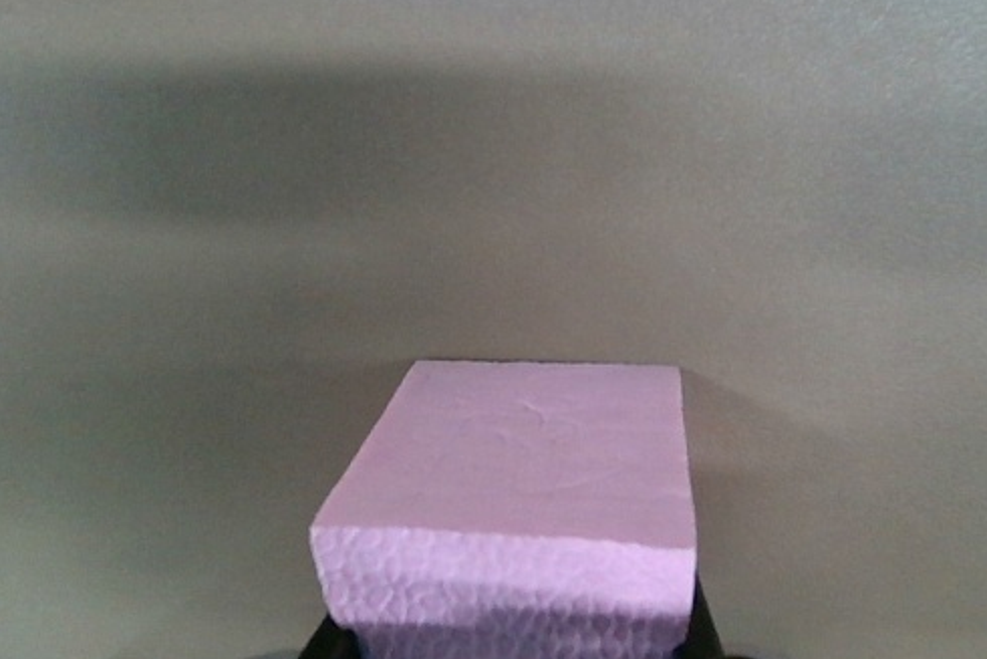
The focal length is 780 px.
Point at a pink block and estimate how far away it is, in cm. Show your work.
Location: (506, 537)
Edge pixels: (321, 578), (693, 578)
Size in pixels = 693 - 321 = 372 px
Actual size: about 5.7 cm
Distance from the camera = focal length * actual size / size in pixels = 780 * 5.7 / 372 = 12.0 cm
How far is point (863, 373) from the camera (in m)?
0.167
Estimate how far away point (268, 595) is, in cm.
21.0
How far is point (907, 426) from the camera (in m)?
0.170
